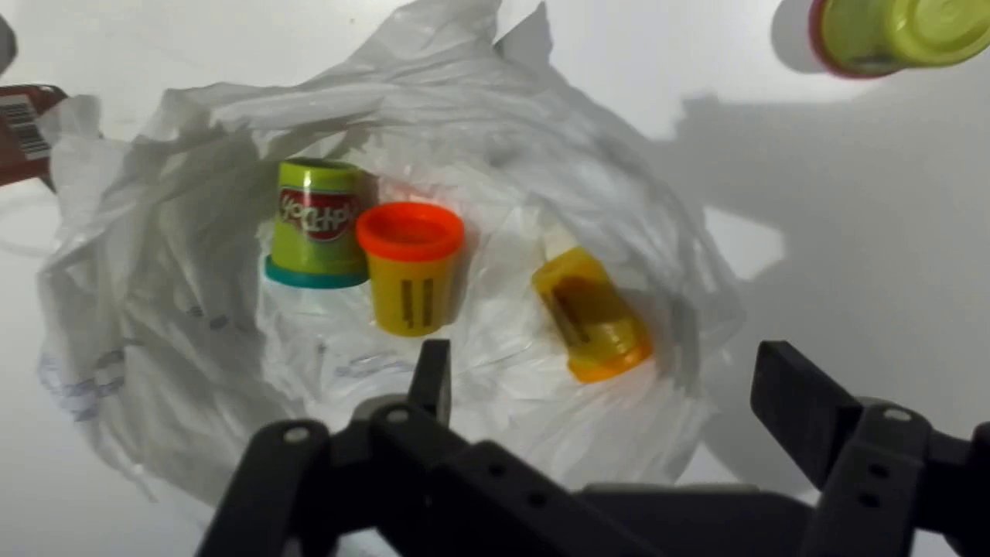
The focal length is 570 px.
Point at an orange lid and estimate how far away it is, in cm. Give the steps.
Pixel: (612, 364)
Edge pixels: (572, 372), (653, 350)
Apparent size = √((653 − 572)² + (372 − 350)²) = 84 px
Physical size ≈ 4.0 cm
Distance = focal length × physical size / apparent size = 570 × 4.0 / 84 = 27.1 cm
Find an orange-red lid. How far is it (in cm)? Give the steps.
Pixel: (411, 244)
Edge pixels: (356, 231), (463, 231)
Apparent size = 463 − 356 = 107 px
Physical size ≈ 4.9 cm
Distance = focal length × physical size / apparent size = 570 × 4.9 / 107 = 26.1 cm
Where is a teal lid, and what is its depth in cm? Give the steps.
Pixel: (315, 278)
Edge pixels: (264, 268), (357, 284)
Apparent size = √((357 − 264)² + (284 − 268)²) = 94 px
Physical size ≈ 4.4 cm
Distance = focal length × physical size / apparent size = 570 × 4.4 / 94 = 26.7 cm
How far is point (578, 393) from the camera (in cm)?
31.6
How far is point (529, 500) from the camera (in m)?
0.085
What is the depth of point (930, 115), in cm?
25.0
